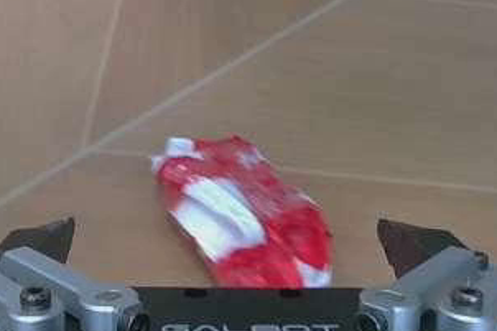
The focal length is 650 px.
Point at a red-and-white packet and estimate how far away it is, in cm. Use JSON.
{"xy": [260, 234], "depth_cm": 25.2}
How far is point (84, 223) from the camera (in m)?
0.286
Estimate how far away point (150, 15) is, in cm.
38.2
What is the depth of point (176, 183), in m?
0.270
